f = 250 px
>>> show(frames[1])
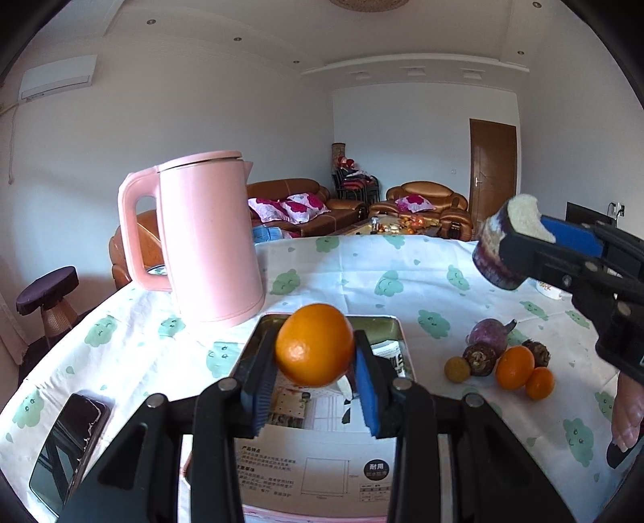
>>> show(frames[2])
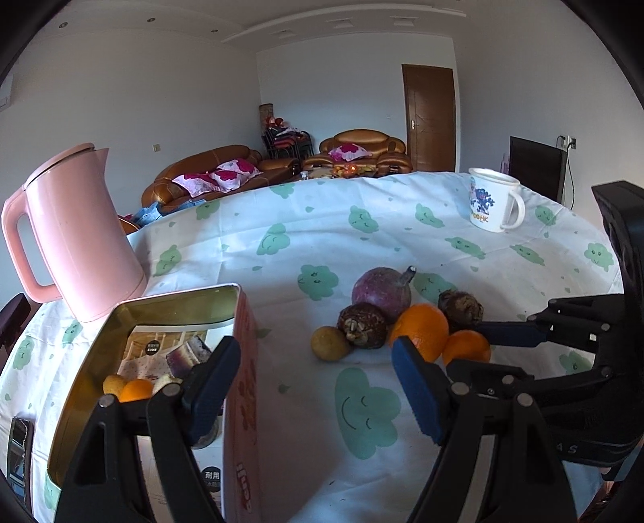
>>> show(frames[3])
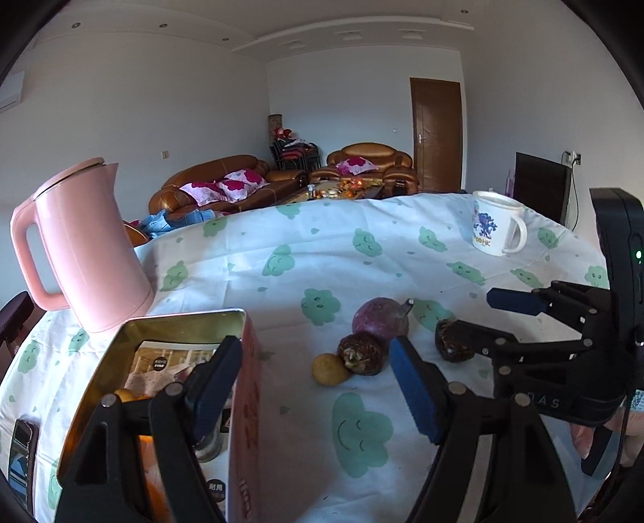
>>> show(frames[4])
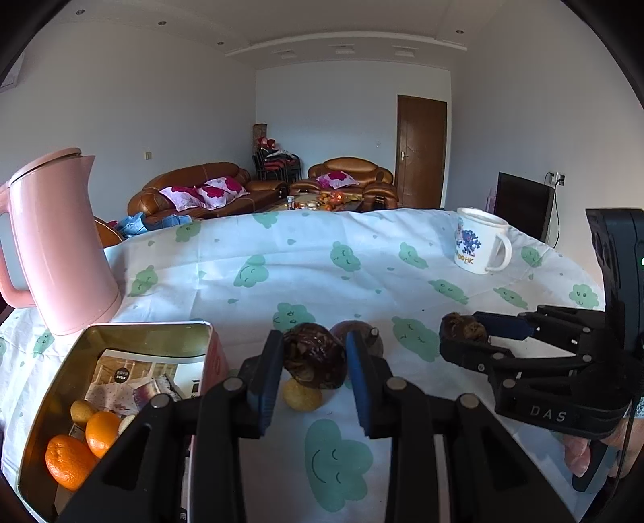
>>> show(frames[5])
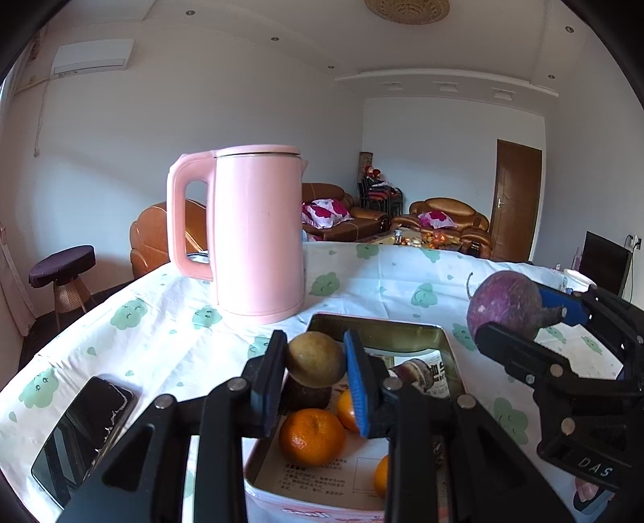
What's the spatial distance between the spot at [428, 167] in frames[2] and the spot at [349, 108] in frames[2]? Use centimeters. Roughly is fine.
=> Roughly 170 cm.
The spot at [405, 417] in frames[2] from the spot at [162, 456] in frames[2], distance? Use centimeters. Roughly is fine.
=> 14 cm or so.
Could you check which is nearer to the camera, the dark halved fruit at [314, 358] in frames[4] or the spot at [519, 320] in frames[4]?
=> That would be the dark halved fruit at [314, 358] in frames[4].
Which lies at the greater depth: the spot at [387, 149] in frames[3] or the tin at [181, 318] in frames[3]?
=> The farther one is the spot at [387, 149] in frames[3].
